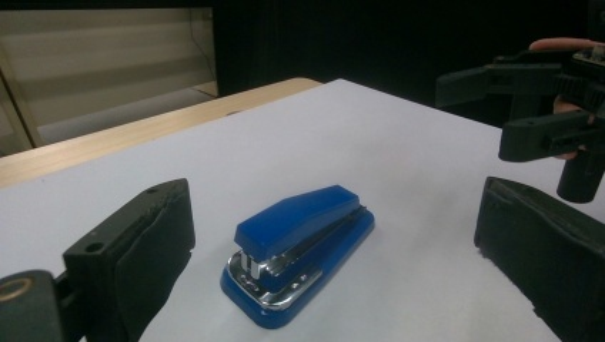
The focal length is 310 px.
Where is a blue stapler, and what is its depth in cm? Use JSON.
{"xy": [298, 238], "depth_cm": 19.5}
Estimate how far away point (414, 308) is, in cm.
21.0
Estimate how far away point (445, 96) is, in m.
0.22
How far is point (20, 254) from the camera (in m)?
0.22
